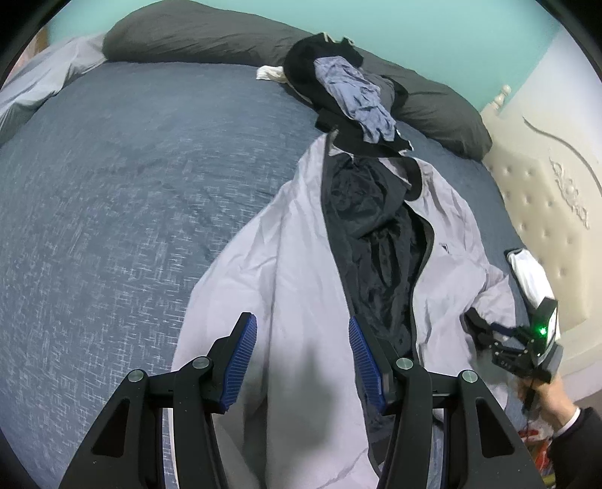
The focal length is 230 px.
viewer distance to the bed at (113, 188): 0.24 metres
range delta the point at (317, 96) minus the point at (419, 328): 0.20 metres
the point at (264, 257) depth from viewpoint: 0.24 metres
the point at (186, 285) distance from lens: 0.23 metres
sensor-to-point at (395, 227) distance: 0.36 metres
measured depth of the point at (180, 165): 0.30 metres
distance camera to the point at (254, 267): 0.23 metres
